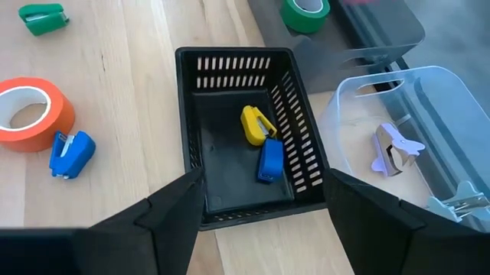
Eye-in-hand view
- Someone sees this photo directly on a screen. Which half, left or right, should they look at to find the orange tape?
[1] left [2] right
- 1
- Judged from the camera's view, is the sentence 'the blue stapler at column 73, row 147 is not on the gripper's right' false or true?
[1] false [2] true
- 2
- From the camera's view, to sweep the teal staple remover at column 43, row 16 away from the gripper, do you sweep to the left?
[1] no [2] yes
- 2
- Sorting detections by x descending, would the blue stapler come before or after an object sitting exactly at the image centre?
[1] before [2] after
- 2
